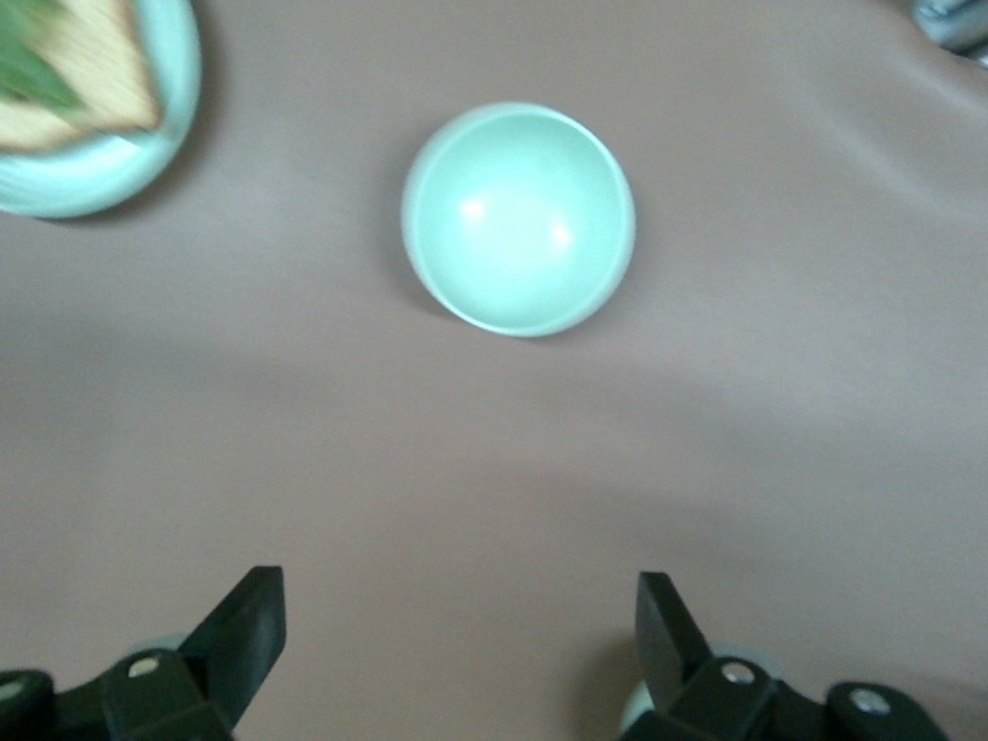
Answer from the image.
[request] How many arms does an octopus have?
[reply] An octopus has eight arms.
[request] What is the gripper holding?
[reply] Nothing, it appears empty
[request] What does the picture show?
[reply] A robot gripper is over a grayish-brown surface with a mint-green bowl, a plate holding bread and a green leaf, and part of a shiny object at the top right.
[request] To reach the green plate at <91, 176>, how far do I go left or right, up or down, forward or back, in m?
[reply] 0.255m to the left, 0.173m up and 0.237m forward
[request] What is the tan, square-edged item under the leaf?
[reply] A slice of bread
